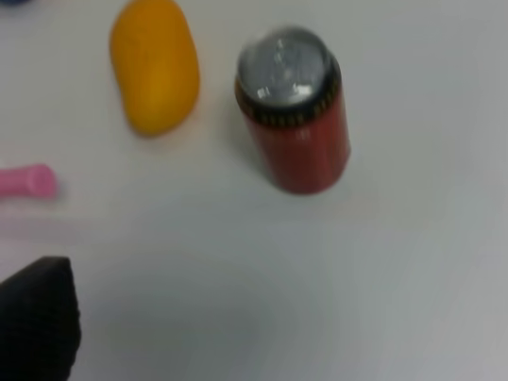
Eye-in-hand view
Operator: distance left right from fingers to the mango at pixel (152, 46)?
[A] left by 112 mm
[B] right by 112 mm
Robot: A
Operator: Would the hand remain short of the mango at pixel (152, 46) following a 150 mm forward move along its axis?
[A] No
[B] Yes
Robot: B
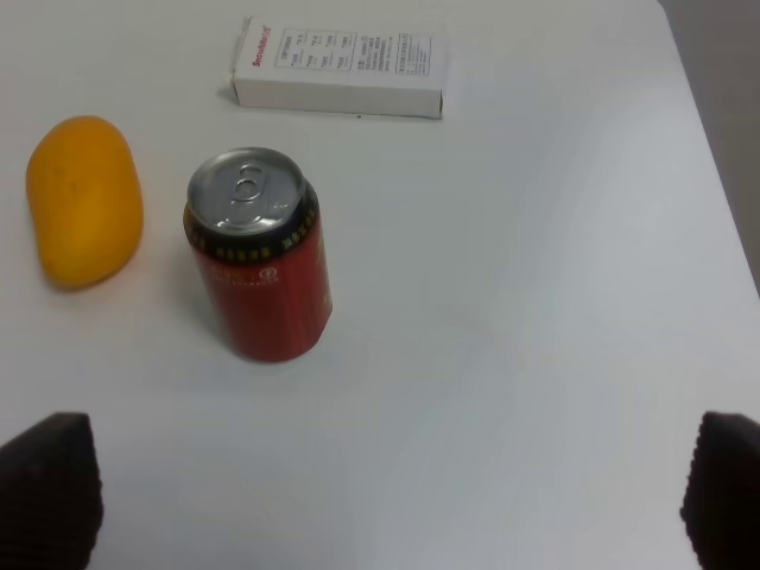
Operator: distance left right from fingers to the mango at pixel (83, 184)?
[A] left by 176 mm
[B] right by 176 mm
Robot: A
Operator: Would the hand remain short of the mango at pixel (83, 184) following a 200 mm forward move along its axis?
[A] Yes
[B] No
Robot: A
